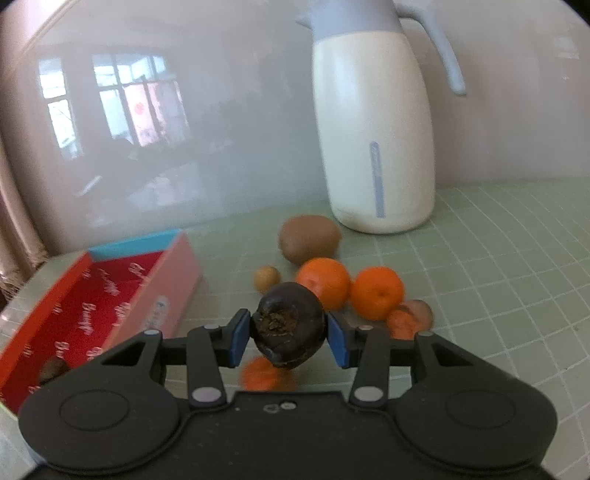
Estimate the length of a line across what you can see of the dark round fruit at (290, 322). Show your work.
True span: about 3.5 cm
Edges: (261, 352), (316, 297)
Apparent span = sqrt((316 - 261)^2 + (352 - 297)^2) = 78 px
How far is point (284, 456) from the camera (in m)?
0.039
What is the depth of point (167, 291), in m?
0.222
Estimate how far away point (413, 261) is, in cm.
23.4
